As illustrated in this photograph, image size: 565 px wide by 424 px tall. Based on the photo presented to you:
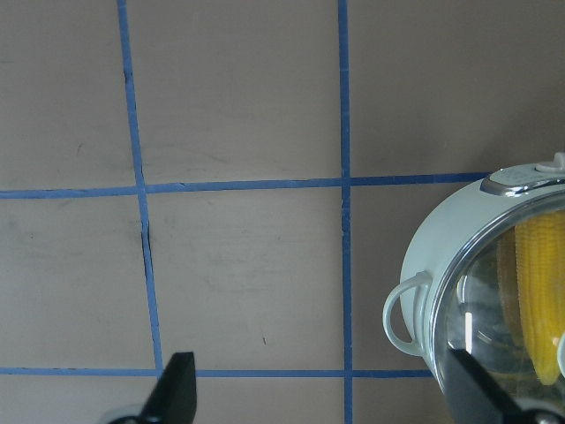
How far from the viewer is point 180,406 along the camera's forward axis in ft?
0.413

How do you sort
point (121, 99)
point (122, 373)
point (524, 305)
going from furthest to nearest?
point (122, 373), point (121, 99), point (524, 305)

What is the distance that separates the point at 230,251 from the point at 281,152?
132 millimetres

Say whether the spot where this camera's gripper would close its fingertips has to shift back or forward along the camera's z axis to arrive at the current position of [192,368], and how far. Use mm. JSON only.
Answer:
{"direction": "back", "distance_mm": 20}

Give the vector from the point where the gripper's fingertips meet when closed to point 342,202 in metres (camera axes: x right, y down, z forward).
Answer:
(0.053, -0.068, 0.309)

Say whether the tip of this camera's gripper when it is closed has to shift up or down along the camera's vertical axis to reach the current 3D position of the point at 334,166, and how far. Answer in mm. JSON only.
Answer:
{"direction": "up", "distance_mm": 109}

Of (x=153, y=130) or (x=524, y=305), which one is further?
(x=153, y=130)

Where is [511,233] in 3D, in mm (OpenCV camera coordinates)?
(226, 22, 410)

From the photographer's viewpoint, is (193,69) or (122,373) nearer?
(193,69)

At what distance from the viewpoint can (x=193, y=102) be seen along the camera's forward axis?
0.461 meters

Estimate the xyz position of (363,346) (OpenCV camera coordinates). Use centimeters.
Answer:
(9.4, 16.5, 49.8)

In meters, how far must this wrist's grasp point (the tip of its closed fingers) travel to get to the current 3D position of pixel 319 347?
0.360

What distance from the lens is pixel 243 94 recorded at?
0.456 m

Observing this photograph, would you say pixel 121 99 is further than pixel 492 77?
Yes

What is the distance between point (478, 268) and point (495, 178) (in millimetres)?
109

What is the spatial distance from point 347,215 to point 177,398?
368 millimetres

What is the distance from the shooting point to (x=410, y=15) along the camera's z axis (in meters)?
0.428

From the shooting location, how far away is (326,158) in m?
0.462

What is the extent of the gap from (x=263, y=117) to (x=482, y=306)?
0.315 m

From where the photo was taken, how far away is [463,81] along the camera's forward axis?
0.436 m

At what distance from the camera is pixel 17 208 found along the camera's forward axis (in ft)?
1.641

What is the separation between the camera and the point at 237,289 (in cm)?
49.7

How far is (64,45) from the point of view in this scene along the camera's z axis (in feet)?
1.510

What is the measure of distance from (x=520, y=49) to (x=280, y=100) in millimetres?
258

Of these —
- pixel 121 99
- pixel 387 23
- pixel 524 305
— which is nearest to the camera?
pixel 524 305

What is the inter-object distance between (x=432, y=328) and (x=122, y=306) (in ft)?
1.214

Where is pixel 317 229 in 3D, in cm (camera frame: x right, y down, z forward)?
(3.6, 2.1, 47.7)
